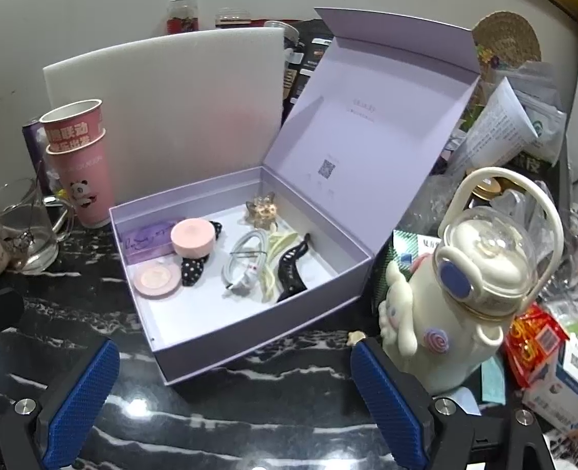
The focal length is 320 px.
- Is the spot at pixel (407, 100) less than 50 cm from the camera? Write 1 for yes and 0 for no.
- 1
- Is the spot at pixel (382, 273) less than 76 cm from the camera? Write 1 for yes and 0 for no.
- 1
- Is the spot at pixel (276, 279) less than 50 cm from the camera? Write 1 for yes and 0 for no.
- 1
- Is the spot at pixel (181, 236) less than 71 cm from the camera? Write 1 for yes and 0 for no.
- 1
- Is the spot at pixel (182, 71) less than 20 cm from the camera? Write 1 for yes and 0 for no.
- 0
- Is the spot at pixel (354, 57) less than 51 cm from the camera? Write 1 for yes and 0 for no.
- 1
